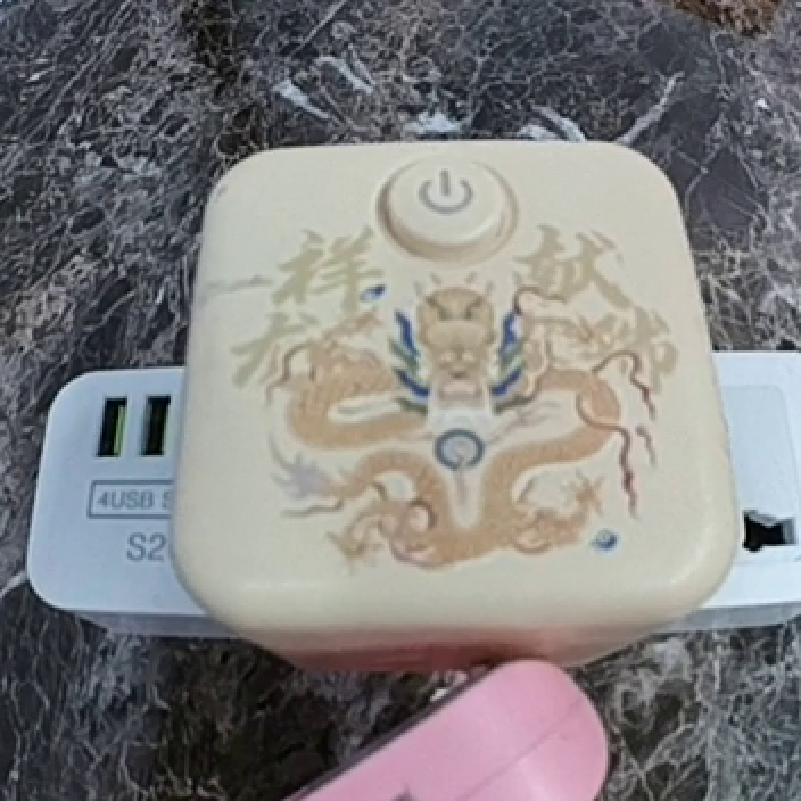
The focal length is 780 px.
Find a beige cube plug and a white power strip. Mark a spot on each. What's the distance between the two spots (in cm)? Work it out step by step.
Beige cube plug: at (453, 453), depth ≈ 7.1 cm
White power strip: at (101, 563), depth ≈ 13.8 cm
Gap across the image ≈ 5.9 cm
Depth gap = 13.8 - 7.1 = 6.7 cm
Distance = √(gap across the image² + depth gap²) = √(5.9² + 6.7²) = 8.9 cm
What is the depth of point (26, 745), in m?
0.16
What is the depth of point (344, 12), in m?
0.23
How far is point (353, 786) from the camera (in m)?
0.07
